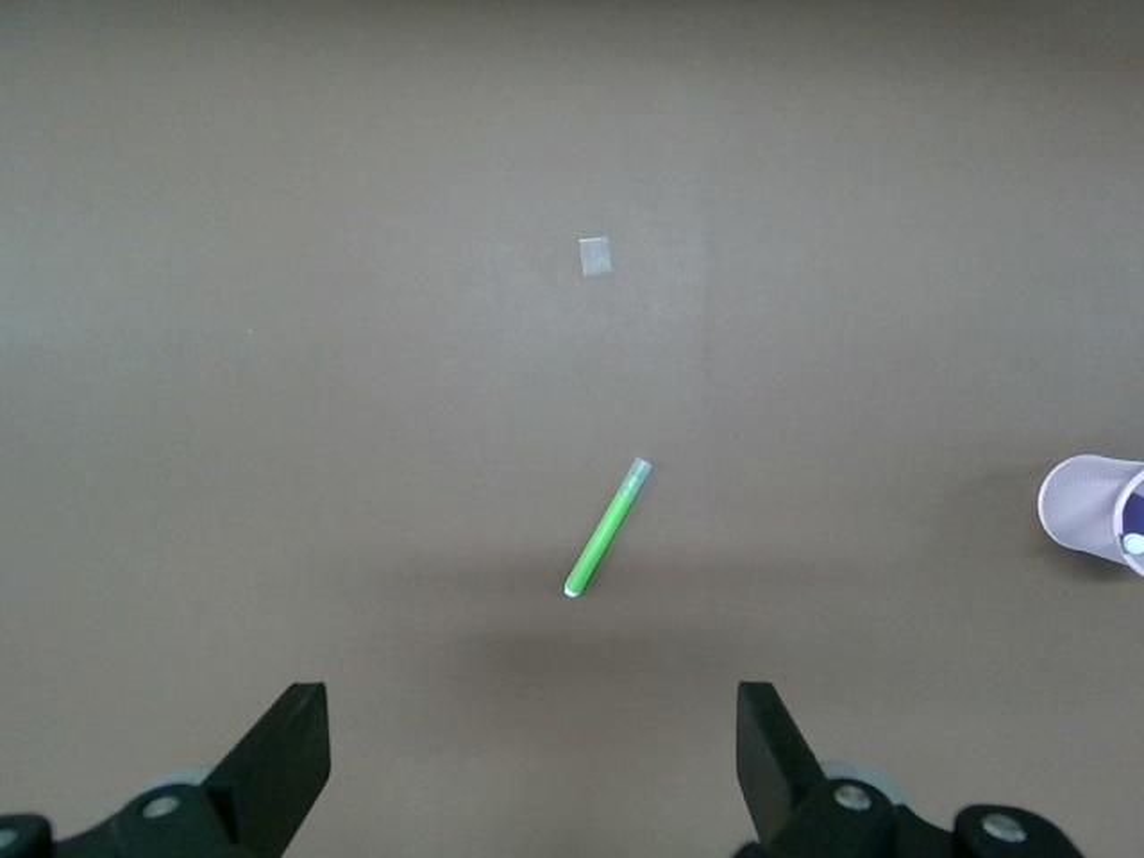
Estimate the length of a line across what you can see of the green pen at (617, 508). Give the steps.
Physical size ≈ 13.2 cm
Opposite edges: (568, 596), (645, 461)
Size in pixels = sqrt((645 - 568)^2 + (596 - 461)^2) = 155 px
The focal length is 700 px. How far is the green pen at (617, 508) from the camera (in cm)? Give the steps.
Depth = focal length * physical size / size in pixels = 700 * 13.2 / 155 = 59.6 cm
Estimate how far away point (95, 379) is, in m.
0.597
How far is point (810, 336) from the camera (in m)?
0.575
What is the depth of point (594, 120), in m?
0.570
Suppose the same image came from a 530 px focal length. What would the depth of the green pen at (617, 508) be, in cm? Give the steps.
Depth = focal length * physical size / size in pixels = 530 * 13.2 / 155 = 45.1 cm
